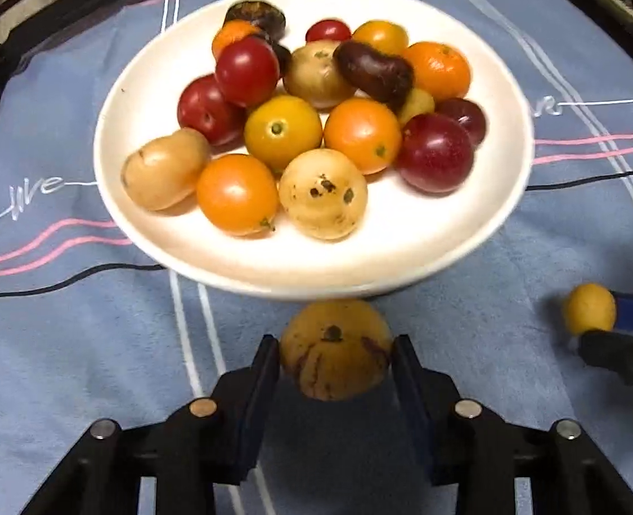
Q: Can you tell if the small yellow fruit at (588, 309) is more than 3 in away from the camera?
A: Yes
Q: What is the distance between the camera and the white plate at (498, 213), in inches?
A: ~5.4 in
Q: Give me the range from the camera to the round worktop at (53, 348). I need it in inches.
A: ~5.7 in
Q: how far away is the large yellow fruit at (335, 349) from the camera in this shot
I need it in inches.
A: ~4.4 in
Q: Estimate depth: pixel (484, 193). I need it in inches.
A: ~6.1 in
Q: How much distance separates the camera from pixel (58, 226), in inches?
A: ~6.6 in
